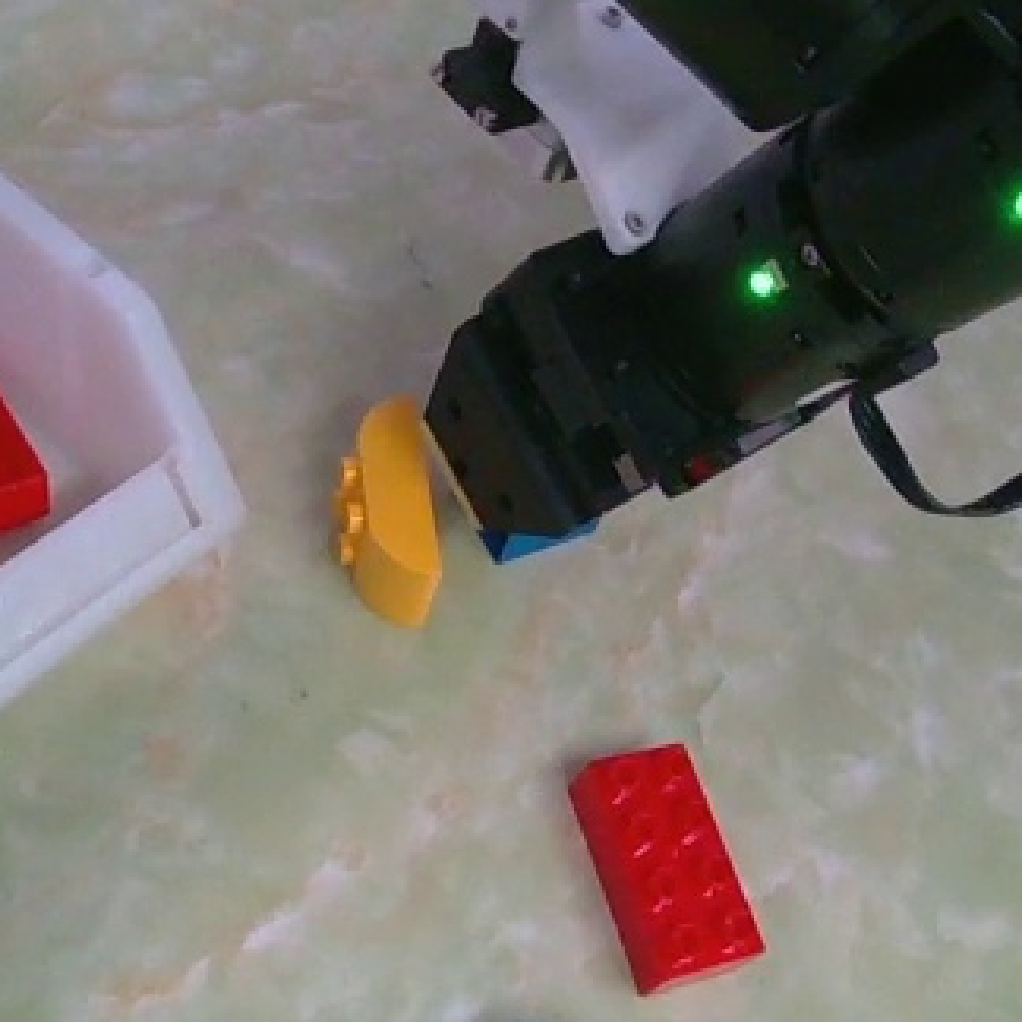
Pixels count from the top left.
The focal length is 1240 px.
Suppose the camera faces due south. Is the yellow lego at (389, 547) on the west or east side of the red lego at (676, 900)?
=> east
To close the gap between the yellow lego at (389, 547) and the red lego at (676, 900) by moving only the yellow lego at (389, 547), which way should the arm slide it in the image, right or left?
=> right
